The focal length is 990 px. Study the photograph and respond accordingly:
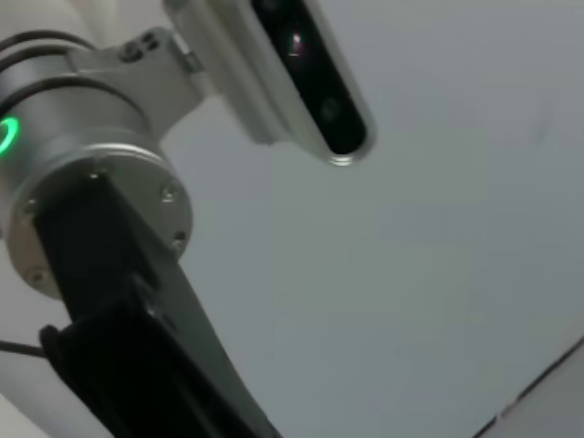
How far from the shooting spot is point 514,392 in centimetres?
88.0

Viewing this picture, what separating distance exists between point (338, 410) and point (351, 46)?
0.308 m

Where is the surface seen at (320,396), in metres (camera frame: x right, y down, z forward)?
(0.024, 0.151, 0.842)

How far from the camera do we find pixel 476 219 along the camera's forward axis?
829 millimetres

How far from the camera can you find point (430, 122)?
0.798 metres

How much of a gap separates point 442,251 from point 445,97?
0.425ft

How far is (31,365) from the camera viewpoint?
30.94 inches

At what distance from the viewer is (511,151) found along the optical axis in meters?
0.819

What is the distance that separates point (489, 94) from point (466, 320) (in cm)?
19.6

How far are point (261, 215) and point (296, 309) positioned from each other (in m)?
0.085

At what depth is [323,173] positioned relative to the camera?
31.18 inches

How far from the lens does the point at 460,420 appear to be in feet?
2.873

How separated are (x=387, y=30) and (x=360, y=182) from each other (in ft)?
0.396

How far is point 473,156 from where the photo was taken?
81.4 centimetres

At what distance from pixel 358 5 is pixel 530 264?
0.882 feet

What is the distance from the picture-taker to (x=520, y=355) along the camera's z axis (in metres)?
0.871

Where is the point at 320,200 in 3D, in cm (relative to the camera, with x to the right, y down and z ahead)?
(2.3, -1.5, 79.8)

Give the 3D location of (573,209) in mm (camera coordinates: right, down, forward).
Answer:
(243, -9, 844)
